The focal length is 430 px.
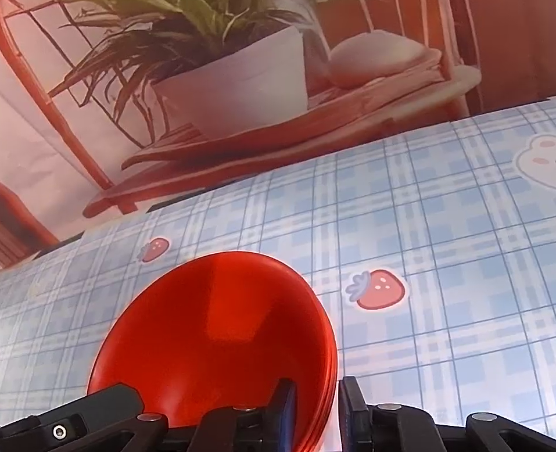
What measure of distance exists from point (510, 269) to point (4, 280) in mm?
516

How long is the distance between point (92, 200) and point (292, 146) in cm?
25.8

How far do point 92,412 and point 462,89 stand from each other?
408mm

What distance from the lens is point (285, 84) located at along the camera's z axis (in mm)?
386

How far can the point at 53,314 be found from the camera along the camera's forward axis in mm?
341

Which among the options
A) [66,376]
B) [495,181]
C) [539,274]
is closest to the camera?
[539,274]

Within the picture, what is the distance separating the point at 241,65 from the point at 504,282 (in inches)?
11.31

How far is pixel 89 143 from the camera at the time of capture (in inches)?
17.37

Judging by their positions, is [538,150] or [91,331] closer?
[538,150]

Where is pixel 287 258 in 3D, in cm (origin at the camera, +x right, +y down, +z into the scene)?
(0.6, 2.0, 26.2)

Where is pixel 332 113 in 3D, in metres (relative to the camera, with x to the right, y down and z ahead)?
(0.050, -0.109, 0.405)

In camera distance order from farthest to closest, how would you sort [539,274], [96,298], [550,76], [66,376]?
[550,76] > [96,298] > [66,376] > [539,274]

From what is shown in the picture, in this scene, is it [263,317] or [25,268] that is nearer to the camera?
[263,317]

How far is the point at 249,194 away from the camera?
324 millimetres

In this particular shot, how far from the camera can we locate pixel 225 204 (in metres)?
0.33

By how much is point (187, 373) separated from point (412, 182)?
17.2cm

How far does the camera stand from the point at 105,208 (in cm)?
51.4

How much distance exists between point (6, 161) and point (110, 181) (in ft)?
0.45

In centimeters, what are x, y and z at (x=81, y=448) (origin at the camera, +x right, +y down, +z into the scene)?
(-4.0, 4.3, 7.2)

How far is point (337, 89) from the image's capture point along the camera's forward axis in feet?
1.28

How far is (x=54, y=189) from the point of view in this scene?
486mm

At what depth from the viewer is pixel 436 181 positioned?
251mm

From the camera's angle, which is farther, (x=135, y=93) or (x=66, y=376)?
(x=135, y=93)
